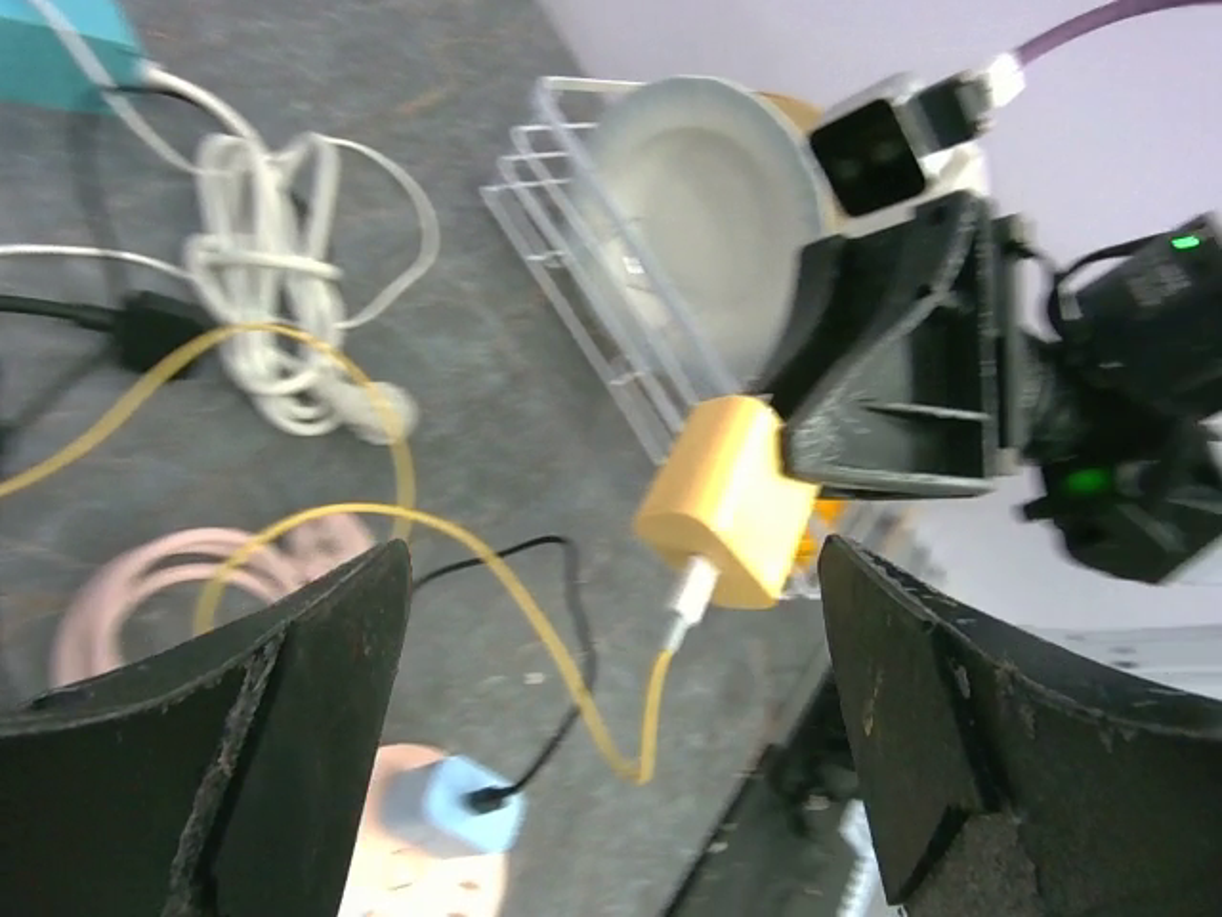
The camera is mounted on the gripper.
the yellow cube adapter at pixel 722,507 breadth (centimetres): 4.4
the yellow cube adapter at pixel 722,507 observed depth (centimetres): 18.6
